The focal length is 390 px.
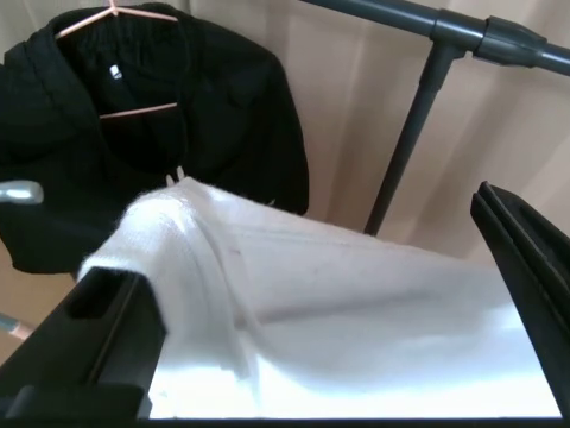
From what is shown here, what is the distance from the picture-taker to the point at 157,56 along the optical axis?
0.520 meters

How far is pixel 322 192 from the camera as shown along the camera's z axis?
0.913 meters

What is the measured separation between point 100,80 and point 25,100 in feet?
0.303

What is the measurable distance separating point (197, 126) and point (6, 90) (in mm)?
225

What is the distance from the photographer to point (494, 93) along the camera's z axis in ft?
1.992

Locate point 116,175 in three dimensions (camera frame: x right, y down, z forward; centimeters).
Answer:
(-23.0, -5.3, 54.2)

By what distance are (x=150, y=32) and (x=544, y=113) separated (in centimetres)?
59.3

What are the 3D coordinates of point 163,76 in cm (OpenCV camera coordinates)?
(-16.6, -18.7, 53.7)

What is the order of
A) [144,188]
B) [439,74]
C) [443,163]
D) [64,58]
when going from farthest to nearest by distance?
[443,163] → [144,188] → [64,58] → [439,74]

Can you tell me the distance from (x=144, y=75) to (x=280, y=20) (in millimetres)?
229

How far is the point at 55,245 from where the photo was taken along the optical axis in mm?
637

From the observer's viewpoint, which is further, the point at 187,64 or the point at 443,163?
the point at 443,163

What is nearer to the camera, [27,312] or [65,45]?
[65,45]

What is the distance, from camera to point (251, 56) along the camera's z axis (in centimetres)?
55.9

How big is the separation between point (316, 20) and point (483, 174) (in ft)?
1.346

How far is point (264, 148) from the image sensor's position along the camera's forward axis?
672mm

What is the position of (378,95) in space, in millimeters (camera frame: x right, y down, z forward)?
(159, -204, 661)

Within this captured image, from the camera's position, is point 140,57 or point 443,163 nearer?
point 140,57

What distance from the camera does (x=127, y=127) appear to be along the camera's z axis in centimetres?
54.9

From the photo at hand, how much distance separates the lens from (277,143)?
2.220 feet

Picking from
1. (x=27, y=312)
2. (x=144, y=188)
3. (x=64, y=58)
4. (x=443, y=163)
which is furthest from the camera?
(x=27, y=312)

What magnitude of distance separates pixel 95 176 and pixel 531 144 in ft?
2.242

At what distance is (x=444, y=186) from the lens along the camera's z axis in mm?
777
